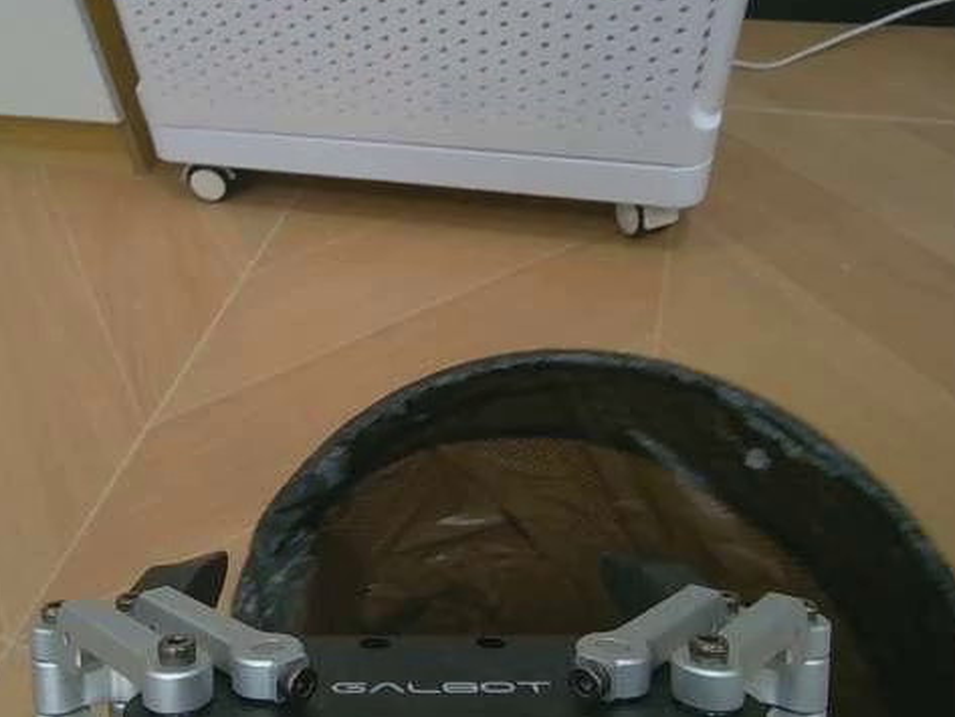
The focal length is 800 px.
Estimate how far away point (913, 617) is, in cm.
26.0
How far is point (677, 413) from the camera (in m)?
0.32
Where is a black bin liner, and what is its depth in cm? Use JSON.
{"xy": [477, 503], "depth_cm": 37.0}
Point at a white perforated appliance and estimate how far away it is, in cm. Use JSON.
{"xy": [529, 41], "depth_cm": 64.7}
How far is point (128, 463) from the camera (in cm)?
65.6
